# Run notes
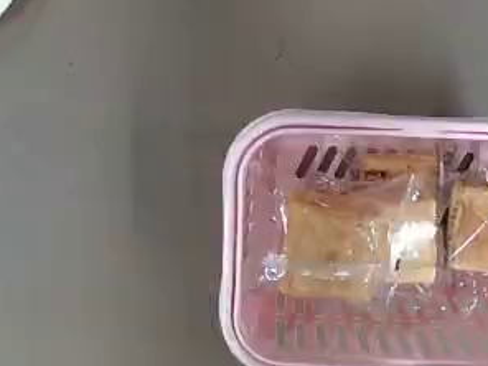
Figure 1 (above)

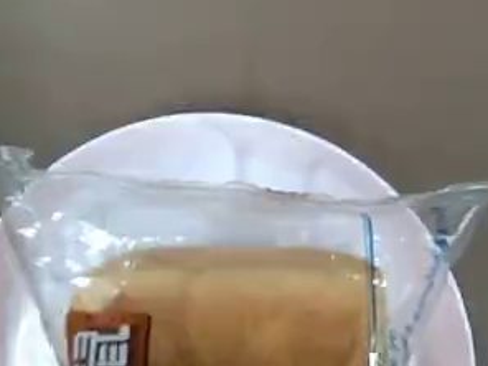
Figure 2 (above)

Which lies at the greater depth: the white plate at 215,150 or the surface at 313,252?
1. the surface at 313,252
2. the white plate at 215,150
2
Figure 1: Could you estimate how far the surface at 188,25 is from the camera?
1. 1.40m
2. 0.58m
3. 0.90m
2
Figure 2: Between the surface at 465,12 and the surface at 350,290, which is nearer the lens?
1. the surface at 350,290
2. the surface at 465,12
1
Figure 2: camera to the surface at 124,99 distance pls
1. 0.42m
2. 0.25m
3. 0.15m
2
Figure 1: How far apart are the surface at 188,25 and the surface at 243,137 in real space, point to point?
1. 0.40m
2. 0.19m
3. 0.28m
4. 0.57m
2
